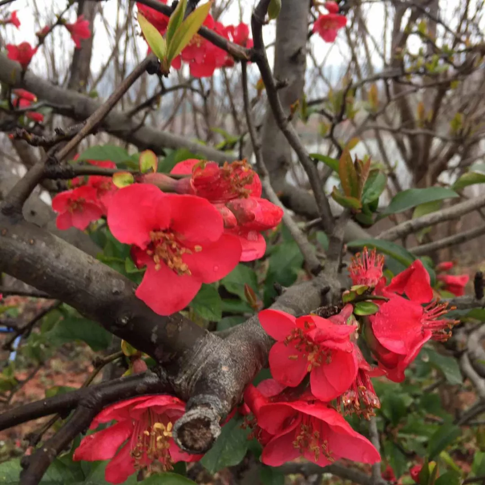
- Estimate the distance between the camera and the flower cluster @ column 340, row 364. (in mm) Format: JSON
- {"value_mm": 196}
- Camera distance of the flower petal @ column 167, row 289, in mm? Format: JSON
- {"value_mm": 187}
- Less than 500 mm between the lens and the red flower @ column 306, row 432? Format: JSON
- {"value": true}
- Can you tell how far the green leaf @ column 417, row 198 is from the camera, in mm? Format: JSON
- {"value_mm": 300}
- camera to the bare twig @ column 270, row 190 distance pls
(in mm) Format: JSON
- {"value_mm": 313}
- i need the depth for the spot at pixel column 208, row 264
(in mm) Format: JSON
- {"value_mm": 194}
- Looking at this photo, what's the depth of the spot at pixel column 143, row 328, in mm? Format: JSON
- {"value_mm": 187}
